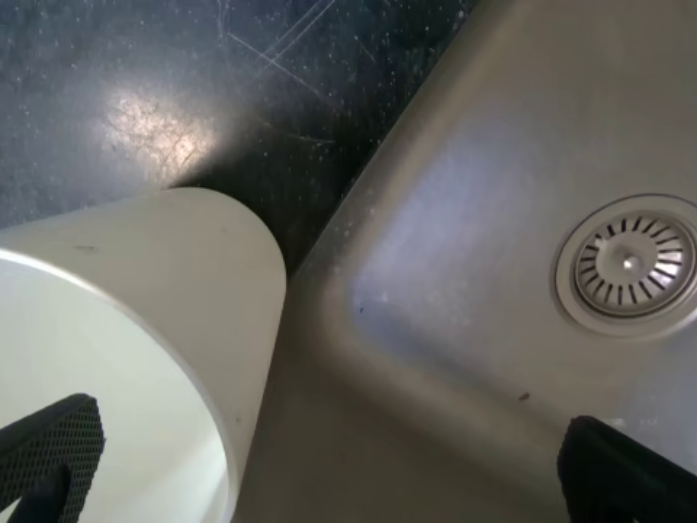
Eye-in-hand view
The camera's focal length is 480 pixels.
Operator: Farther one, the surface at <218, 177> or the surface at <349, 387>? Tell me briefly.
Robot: The surface at <349, 387> sits farther back.
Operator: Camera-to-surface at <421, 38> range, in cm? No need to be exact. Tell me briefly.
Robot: About 14cm from the camera.
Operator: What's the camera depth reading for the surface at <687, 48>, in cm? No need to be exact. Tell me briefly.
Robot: It's about 14cm away.
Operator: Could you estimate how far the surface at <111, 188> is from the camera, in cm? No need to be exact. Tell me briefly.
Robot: It's about 16cm away.
